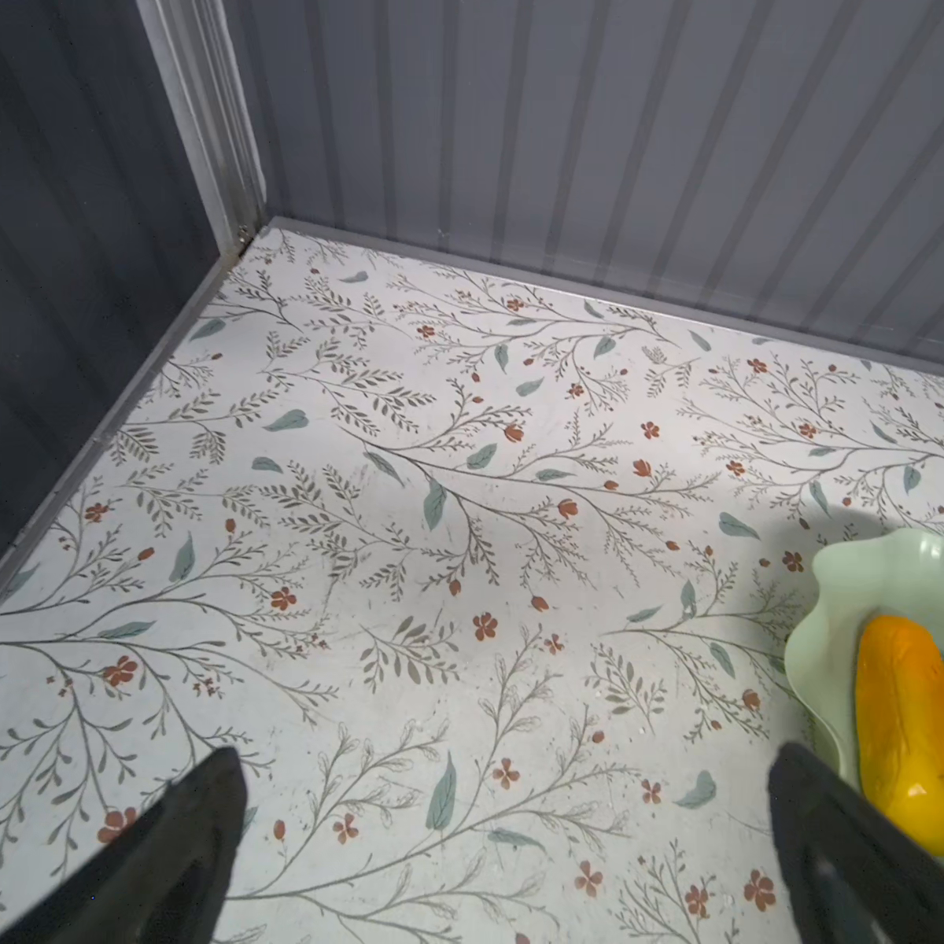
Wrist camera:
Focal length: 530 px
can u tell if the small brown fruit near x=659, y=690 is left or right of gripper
Not in view.

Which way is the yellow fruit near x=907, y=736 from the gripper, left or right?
right

